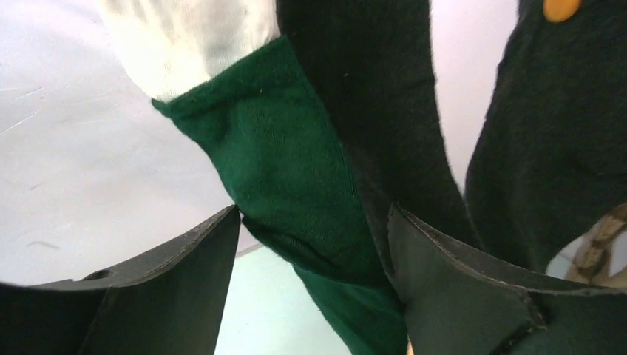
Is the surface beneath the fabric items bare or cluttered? Cluttered with several items
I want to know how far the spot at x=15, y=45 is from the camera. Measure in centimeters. 36.2cm
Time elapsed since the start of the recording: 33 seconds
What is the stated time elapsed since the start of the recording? 33 seconds
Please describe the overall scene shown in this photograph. The photograph shows a pale surface on which dark green, black and cream pieces of fabric are lying. Two dark gripper fingers enter from the lower part of the view, on either side of the green fabric. Part of an orange object is visible at the top right, and something brown and patterned appears at the right edge.
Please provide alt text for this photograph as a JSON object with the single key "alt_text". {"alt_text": "Two dark gripper fingers positioned over a dark green piece of fabric, with black and cream fabric nearby on a pale surface."}
